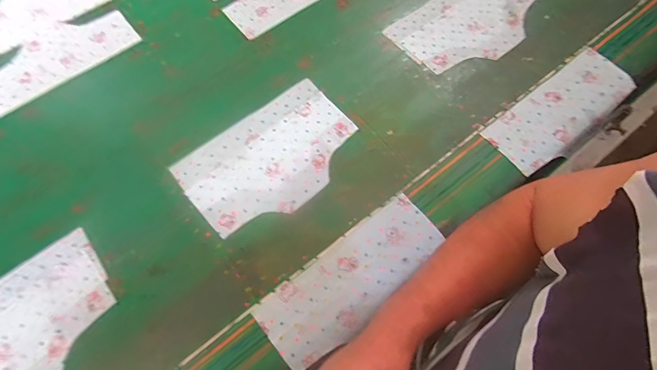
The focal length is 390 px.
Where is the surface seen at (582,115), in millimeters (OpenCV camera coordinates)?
(500, -135, 732)

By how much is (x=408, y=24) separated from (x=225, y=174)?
52.0cm

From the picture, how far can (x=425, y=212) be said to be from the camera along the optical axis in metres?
0.670

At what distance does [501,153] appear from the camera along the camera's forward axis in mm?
709

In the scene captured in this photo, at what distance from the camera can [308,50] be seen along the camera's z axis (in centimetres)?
85.0

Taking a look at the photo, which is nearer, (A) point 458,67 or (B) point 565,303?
(B) point 565,303

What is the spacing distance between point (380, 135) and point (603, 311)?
547mm

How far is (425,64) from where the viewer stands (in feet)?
2.658

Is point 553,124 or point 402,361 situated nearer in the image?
point 402,361

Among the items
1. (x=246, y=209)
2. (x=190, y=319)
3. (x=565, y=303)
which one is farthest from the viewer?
(x=246, y=209)

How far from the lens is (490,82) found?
780 mm

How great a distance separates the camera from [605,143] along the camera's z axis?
2.348 feet

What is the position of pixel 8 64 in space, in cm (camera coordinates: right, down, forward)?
(-71.3, -26.8, 92.2)

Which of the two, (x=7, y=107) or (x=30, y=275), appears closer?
(x=30, y=275)

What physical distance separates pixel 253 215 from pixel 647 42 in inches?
37.69

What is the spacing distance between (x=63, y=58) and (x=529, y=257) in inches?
40.39

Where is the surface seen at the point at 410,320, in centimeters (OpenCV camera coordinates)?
(8.3, 13.6, 37.9)

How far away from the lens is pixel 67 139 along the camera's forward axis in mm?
822

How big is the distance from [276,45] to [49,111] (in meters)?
0.500

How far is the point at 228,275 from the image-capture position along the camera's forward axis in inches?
25.76

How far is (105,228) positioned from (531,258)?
693 mm

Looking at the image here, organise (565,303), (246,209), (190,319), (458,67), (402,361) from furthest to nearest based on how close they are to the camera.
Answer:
(458,67) > (246,209) > (190,319) > (402,361) > (565,303)

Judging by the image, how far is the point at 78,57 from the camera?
913 mm
